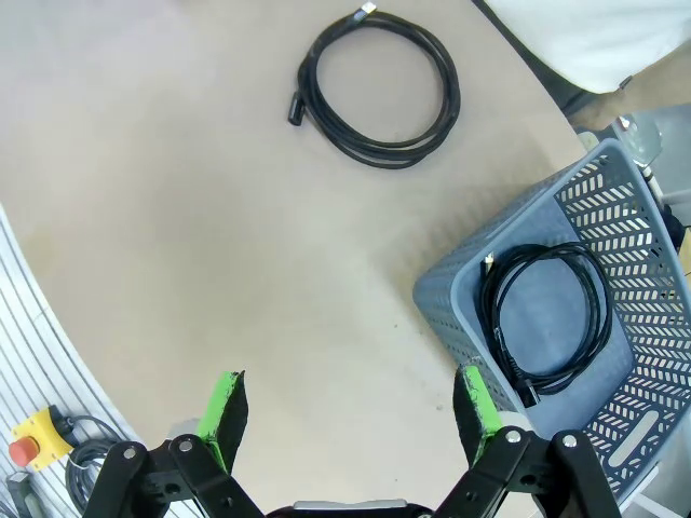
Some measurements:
Q: I'm trying to figure out how much farther back the spot at <640, 385> is than the spot at <132, 478>. Any idea? [cm]
A: 28.9
Q: If I drew a straight line from the spot at <159, 251> to the spot at <241, 30>, how long would it be? [cm]
A: 24.7
Q: How far away from the viewer does the spot at <221, 144> sit? [cm]
A: 35.0
Q: Please report the distance between the lens and the spot at <42, 485>. [cm]
A: 43.3
